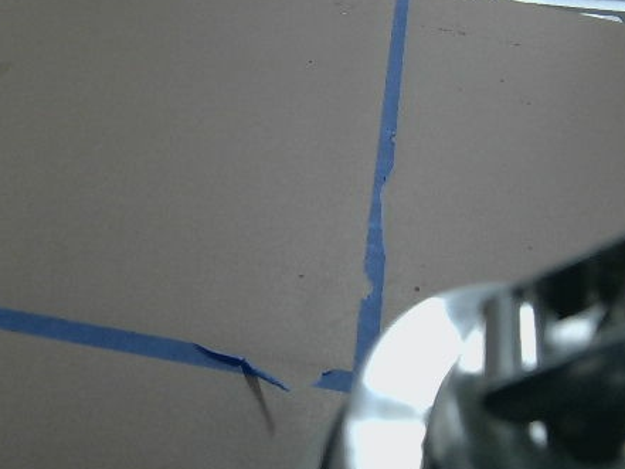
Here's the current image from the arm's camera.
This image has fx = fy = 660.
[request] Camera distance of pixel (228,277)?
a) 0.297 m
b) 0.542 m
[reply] a) 0.297 m
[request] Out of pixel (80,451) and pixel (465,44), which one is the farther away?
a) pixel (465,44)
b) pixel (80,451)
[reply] a) pixel (465,44)
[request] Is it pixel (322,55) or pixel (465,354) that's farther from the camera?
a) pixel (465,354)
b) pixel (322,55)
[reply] b) pixel (322,55)
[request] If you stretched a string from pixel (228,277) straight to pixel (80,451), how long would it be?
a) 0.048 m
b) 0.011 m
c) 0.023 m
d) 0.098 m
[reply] d) 0.098 m
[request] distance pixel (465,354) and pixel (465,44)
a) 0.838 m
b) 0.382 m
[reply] b) 0.382 m
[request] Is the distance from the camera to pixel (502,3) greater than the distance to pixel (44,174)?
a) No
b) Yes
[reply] b) Yes
